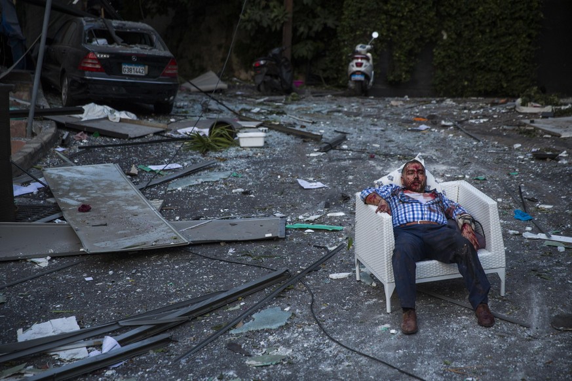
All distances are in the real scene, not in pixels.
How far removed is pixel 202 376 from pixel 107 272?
70.0 inches

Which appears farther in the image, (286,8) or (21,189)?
(286,8)

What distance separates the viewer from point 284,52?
16.8m

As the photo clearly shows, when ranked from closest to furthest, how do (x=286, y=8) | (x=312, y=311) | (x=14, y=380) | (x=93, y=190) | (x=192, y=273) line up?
(x=14, y=380) < (x=312, y=311) < (x=192, y=273) < (x=93, y=190) < (x=286, y=8)

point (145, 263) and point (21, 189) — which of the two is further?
point (21, 189)

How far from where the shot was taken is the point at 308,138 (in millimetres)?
9773

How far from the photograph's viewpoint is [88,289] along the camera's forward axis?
438 centimetres

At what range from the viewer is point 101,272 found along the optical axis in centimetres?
466

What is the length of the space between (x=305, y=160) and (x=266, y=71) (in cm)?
789

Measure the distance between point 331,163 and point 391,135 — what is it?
7.46 ft

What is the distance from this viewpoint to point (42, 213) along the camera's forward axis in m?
5.80

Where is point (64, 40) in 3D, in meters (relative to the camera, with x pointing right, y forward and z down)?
(-4.27, 11.09, -2.89)

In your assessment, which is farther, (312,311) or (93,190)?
(93,190)

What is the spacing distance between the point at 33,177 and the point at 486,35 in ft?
39.3

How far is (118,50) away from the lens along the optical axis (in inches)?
403

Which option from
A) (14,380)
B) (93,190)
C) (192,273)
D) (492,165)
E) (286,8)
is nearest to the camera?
(14,380)

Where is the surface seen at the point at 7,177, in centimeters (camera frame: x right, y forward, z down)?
(-256, 530, -12)

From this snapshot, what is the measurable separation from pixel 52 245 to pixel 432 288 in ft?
10.5

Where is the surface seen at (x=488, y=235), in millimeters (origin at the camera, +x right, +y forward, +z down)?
(1418, 4031, 319)

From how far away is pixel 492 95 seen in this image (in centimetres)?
1517

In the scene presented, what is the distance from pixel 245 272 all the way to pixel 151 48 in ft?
24.2

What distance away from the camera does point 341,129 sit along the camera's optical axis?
35.0 ft

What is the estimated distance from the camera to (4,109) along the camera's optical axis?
5172 mm
